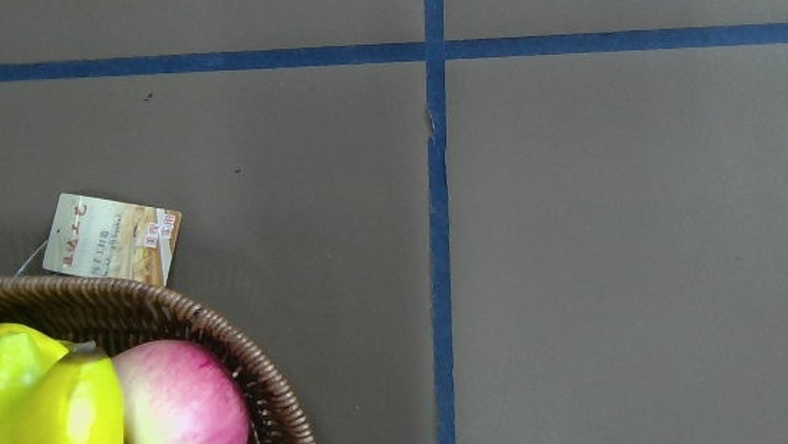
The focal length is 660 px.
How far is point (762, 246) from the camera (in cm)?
33.4
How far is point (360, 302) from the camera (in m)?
0.354
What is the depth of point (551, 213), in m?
0.345
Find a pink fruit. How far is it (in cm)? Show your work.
Location: (178, 426)
Edges: (127, 429), (249, 420)
Size in the image = √((249 − 127)² + (429 − 420)²) = 122 px
Actual size ≈ 5.5 cm
Depth = focal length × actual size ÷ size in the image = 660 × 5.5 ÷ 122 = 29.8 cm
